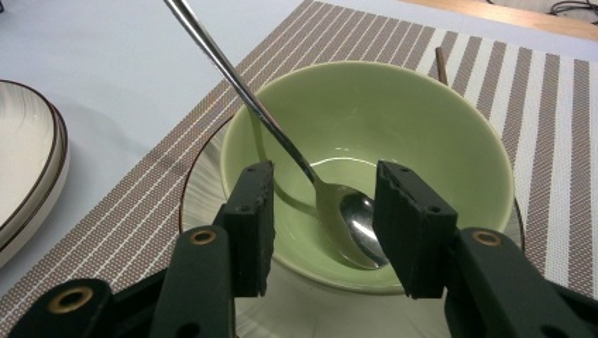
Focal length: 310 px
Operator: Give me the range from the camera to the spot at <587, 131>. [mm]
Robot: 230
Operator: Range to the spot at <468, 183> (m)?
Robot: 0.143
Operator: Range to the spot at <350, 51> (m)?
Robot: 0.297
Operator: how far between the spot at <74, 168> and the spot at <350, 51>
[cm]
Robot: 25.5
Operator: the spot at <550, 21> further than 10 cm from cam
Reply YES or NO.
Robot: YES
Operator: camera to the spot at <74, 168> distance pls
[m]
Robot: 0.225
